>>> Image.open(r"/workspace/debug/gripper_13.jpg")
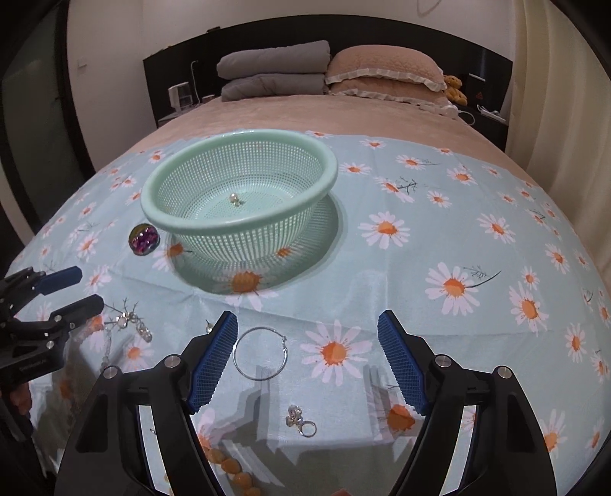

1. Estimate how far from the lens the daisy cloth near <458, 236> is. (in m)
approx. 0.241 meters
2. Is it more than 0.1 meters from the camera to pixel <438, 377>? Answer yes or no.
no
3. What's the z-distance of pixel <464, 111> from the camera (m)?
approx. 0.940 meters
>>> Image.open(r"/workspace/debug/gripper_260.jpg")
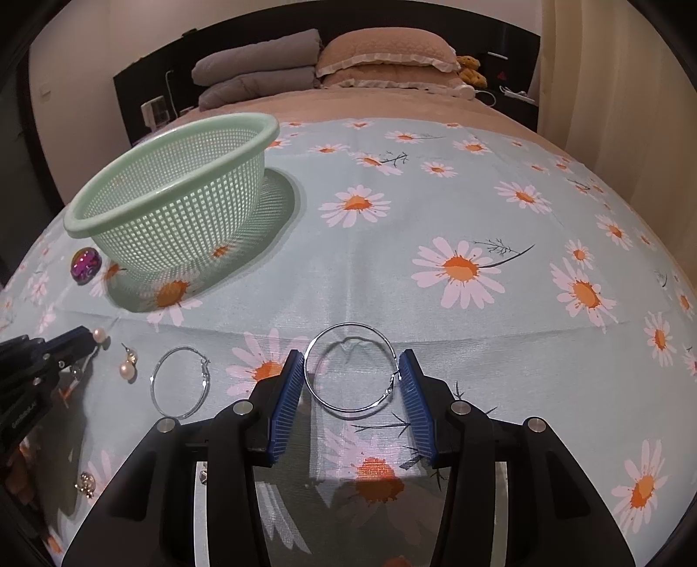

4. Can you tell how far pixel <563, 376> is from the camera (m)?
approx. 0.109 meters
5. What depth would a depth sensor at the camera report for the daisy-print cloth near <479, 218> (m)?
approx. 0.199 meters
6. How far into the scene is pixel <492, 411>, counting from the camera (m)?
approx. 0.106 meters
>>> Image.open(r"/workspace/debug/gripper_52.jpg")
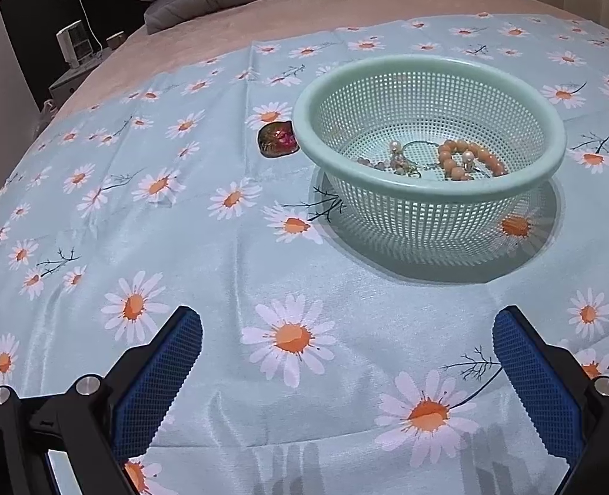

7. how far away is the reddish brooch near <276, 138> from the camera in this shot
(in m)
approx. 0.353 meters
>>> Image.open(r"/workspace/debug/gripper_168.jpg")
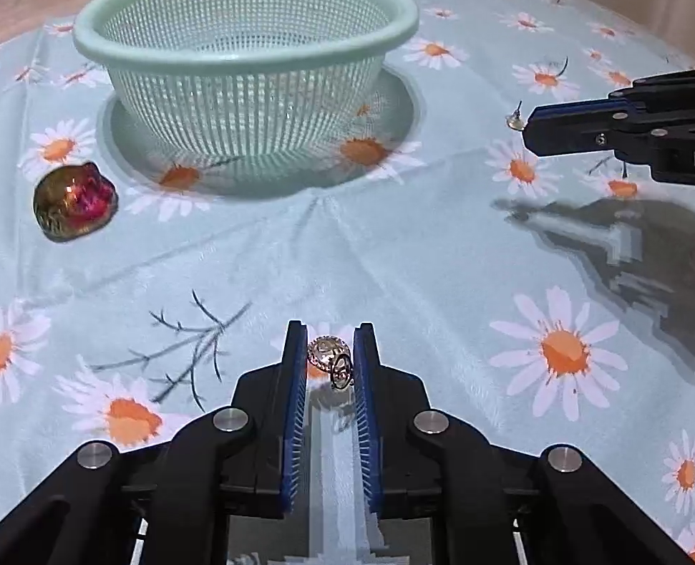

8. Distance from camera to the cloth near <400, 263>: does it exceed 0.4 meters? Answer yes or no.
no
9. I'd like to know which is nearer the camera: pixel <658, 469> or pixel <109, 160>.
pixel <658, 469>
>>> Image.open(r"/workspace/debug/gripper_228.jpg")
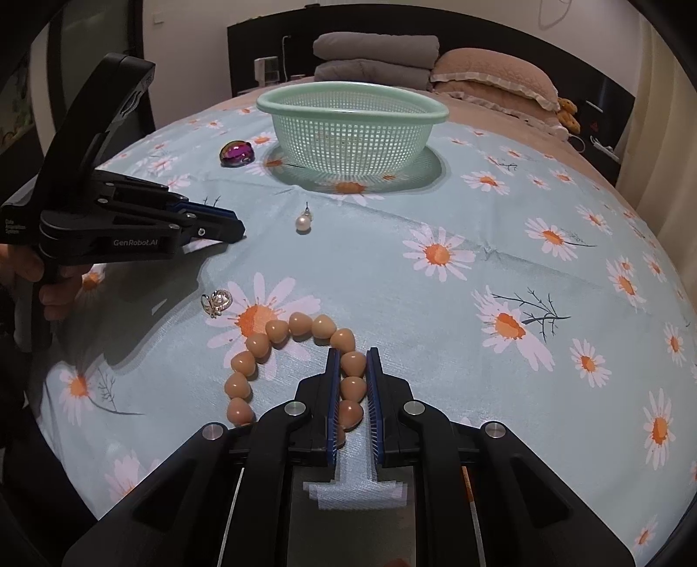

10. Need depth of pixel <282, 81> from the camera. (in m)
approx. 1.376 meters
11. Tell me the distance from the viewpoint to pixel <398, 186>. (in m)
approx. 0.238 meters
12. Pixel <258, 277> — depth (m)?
approx. 0.160 meters
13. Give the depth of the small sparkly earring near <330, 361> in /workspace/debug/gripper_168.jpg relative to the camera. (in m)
approx. 0.162 meters
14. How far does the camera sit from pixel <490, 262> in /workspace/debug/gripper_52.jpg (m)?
approx. 0.229 meters
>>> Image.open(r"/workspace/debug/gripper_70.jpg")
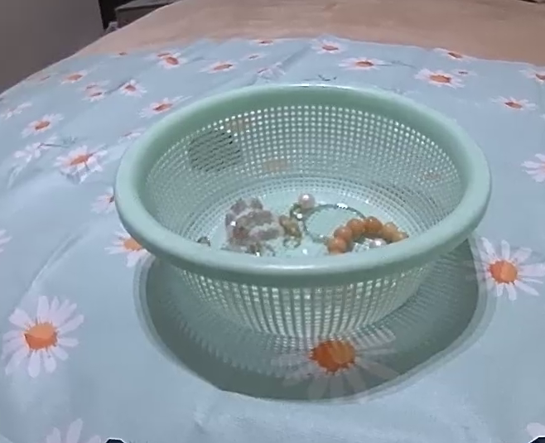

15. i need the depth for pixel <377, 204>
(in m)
approx. 0.363 meters
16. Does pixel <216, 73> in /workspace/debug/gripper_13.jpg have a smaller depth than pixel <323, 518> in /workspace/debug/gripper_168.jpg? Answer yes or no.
no
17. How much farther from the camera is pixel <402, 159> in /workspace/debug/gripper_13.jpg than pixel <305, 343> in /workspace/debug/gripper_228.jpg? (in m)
0.260 meters
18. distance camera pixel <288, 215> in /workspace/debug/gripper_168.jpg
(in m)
approx. 0.206 meters
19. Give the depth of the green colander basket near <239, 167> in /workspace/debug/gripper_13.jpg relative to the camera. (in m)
approx. 0.314 meters
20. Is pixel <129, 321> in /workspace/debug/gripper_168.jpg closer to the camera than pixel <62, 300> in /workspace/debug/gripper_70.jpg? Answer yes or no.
yes
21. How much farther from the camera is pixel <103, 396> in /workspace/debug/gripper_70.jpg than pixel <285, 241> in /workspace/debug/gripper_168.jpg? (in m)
0.055 meters
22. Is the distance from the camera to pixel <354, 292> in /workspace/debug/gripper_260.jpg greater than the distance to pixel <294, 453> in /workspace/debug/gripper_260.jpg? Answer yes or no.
yes
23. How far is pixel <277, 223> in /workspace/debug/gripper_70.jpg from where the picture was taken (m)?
approx. 0.354 meters
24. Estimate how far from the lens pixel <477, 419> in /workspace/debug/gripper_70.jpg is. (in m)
approx. 0.210 meters
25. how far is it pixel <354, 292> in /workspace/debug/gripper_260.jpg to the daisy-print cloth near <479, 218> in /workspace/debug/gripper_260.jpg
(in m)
approx. 0.129 meters
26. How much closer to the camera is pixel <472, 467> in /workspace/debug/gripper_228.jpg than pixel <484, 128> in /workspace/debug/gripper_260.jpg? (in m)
0.376 meters
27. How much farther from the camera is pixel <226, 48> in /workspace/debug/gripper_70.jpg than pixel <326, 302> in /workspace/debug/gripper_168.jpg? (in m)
0.601 meters
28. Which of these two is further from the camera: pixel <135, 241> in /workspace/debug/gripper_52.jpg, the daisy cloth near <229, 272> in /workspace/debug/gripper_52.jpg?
pixel <135, 241> in /workspace/debug/gripper_52.jpg
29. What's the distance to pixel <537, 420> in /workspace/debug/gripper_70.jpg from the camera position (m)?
approx. 0.204 meters
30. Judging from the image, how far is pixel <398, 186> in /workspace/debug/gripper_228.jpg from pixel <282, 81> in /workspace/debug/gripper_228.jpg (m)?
approx. 1.812 meters
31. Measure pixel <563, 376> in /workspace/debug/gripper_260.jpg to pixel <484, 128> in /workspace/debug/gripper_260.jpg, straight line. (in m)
approx. 0.535 meters
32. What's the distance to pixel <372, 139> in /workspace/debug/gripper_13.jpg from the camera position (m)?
approx. 0.466 meters
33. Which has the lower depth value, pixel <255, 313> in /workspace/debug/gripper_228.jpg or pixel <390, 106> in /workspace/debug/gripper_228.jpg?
pixel <255, 313> in /workspace/debug/gripper_228.jpg
